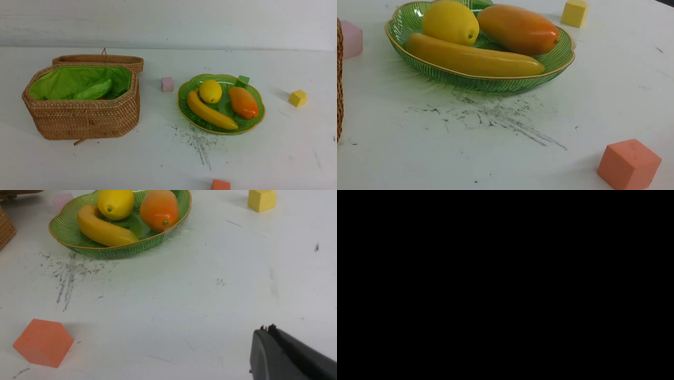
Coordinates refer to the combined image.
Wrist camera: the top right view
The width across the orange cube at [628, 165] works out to 5 cm.
